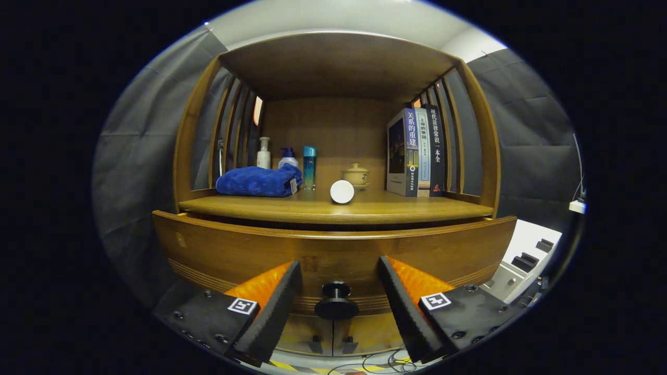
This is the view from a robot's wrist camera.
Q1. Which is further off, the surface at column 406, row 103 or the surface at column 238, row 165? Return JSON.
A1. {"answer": "surface at column 406, row 103"}

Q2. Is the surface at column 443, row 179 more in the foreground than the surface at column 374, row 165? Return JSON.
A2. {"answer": true}

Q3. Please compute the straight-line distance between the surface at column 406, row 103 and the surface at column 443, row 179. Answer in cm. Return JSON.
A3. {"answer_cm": 34.7}

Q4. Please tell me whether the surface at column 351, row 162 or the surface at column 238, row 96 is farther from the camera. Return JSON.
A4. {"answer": "surface at column 351, row 162"}

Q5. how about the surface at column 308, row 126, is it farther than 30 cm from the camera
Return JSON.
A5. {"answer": true}

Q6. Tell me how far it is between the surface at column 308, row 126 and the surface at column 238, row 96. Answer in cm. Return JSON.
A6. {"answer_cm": 25.5}

